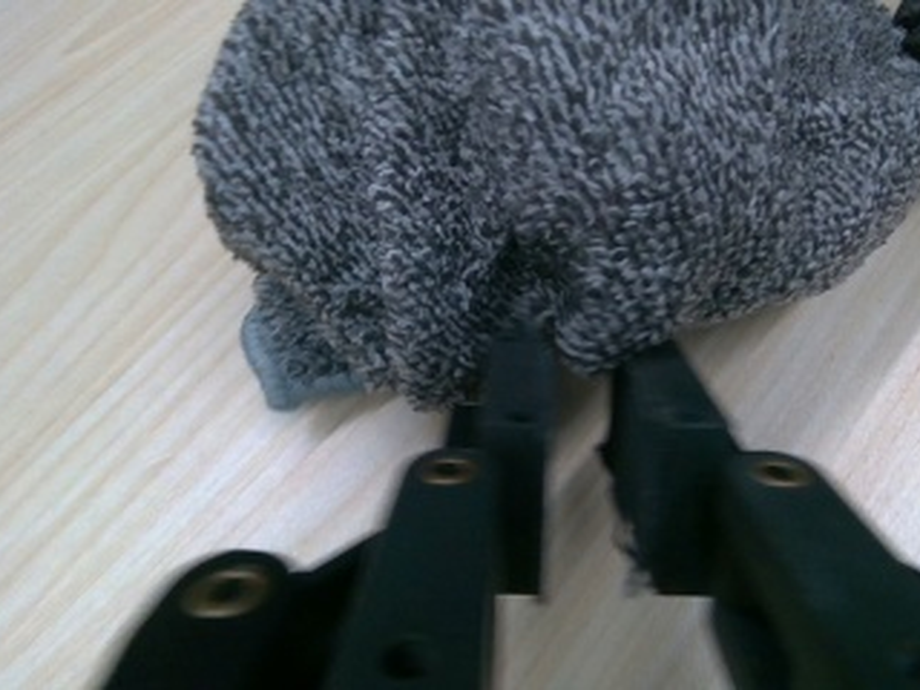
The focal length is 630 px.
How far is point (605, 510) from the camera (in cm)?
12.0
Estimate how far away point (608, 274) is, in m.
0.085
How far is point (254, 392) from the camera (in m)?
0.138
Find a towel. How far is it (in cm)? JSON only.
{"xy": [608, 159], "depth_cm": 8.0}
